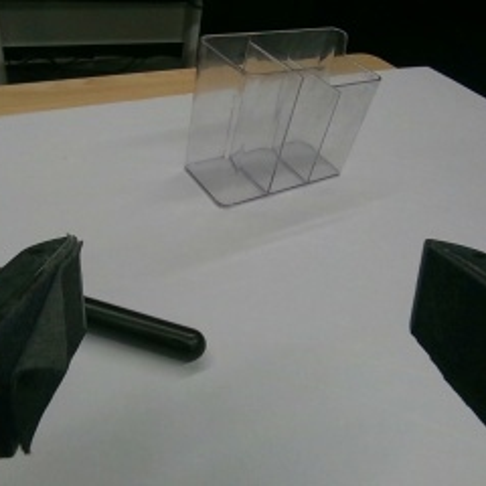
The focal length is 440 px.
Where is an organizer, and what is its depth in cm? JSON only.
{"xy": [276, 116], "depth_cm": 28.6}
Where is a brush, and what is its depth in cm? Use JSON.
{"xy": [136, 327], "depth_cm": 22.1}
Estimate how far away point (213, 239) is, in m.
0.296
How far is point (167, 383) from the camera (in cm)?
21.5
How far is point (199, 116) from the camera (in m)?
0.310
